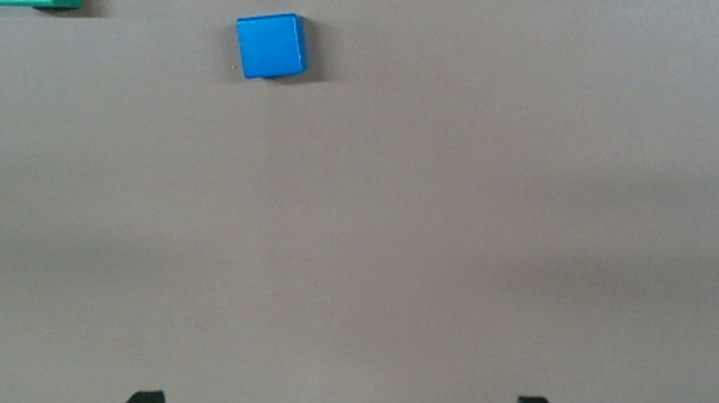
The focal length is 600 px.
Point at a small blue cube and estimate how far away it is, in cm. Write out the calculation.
Position in the image: (271, 40)
Opposite edges: (241, 50), (304, 42)
Apparent span = √((304 - 241)² + (50 - 42)²) = 64 px
Actual span ≈ 5.3 cm
Distance = focal length · actual span / apparent span = 600 · 5.3 / 64 = 49.7 cm
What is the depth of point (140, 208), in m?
0.584
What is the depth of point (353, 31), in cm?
54.1
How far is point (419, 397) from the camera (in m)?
0.637
